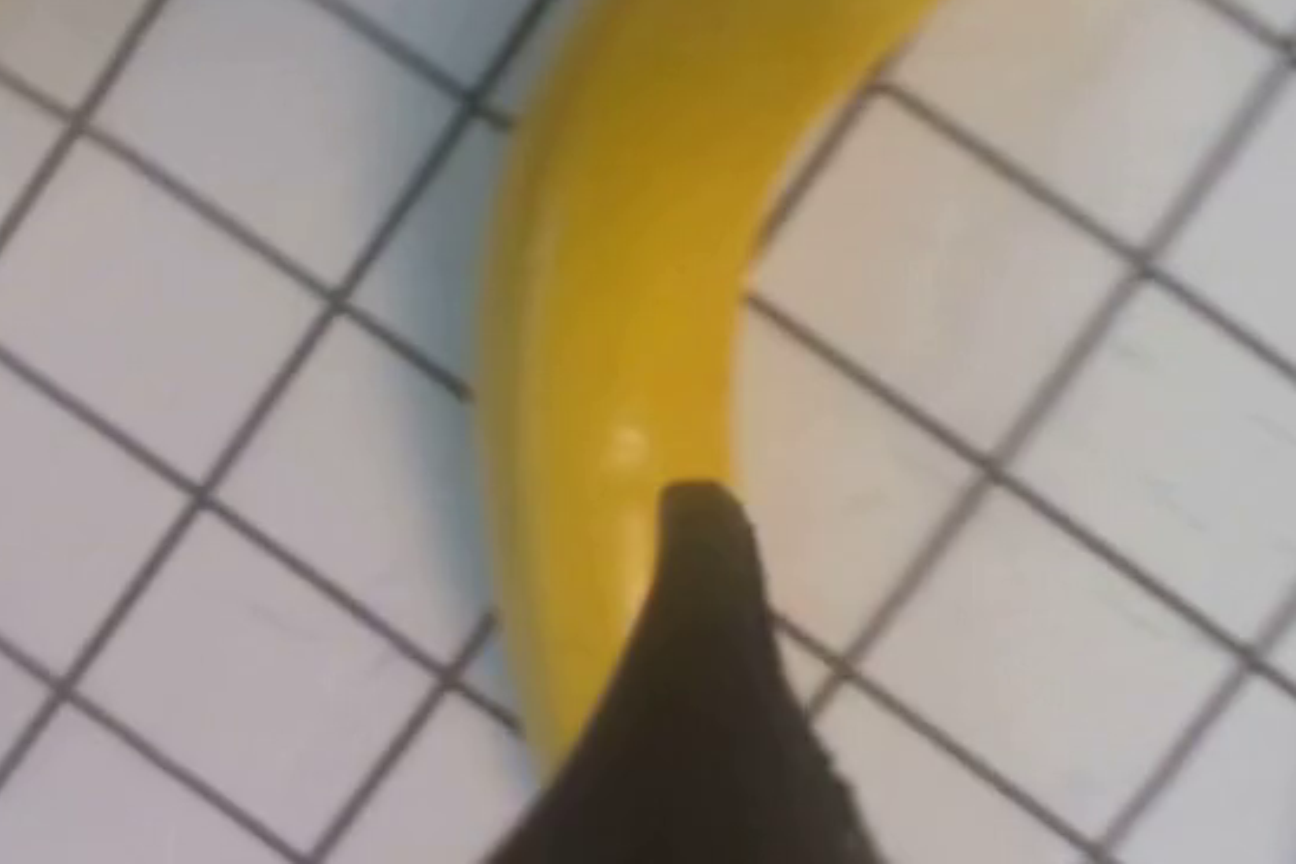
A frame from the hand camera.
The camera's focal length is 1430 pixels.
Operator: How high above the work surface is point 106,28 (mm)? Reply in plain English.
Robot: Its height is 0 millimetres.
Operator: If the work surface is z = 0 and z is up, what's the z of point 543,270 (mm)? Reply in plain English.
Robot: It's 36 millimetres up.
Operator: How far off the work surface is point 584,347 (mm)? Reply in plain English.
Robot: It's 37 millimetres up.
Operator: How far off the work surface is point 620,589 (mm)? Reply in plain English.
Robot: Its height is 37 millimetres.
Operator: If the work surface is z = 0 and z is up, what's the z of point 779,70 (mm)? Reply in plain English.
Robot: Its height is 37 millimetres.
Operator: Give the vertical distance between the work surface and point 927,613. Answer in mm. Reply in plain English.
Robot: Its height is 0 millimetres.
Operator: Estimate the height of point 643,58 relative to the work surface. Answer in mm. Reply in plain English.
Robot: Its height is 37 millimetres.
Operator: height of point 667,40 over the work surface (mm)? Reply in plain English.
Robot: Its height is 37 millimetres.
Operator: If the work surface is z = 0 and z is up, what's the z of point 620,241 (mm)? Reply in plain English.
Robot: Its height is 37 millimetres.
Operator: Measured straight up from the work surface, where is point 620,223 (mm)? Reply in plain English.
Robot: Its height is 37 millimetres.
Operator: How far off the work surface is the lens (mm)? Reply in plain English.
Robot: It's 242 millimetres up.
